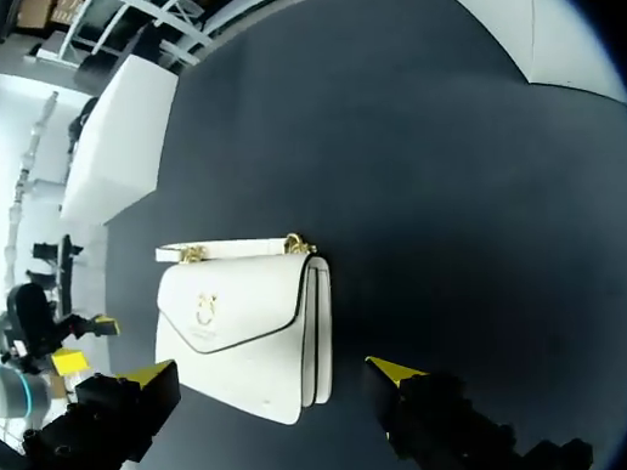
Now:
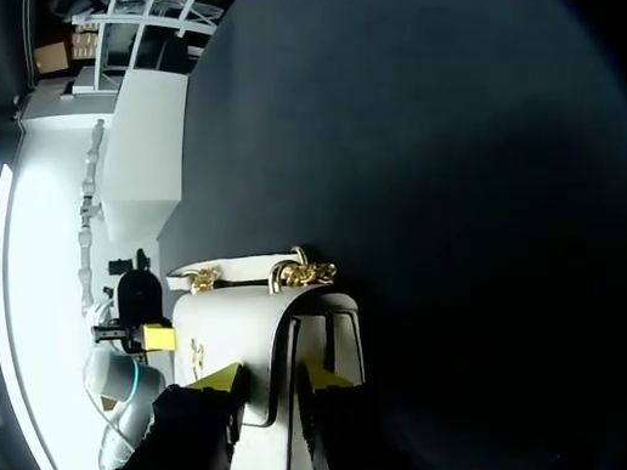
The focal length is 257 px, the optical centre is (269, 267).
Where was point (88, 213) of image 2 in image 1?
[22, 188]
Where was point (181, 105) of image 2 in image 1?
[169, 101]
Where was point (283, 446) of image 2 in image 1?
[297, 346]
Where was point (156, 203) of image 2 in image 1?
[126, 188]
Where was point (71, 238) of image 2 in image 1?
[2, 211]
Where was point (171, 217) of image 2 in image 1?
[135, 205]
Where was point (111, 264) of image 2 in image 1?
[36, 246]
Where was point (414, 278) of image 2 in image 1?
[363, 254]
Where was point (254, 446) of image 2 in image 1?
[270, 357]
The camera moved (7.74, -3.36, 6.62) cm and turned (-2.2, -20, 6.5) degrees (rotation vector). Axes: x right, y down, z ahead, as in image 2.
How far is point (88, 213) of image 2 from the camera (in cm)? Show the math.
In image 1: (22, 188)
Lens distortion: too large to triangulate
Estimated depth ≈ 162.3 cm
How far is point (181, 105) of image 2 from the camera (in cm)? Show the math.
In image 1: (169, 101)
Lens distortion: too large to triangulate
Estimated depth ≈ 42.0 cm
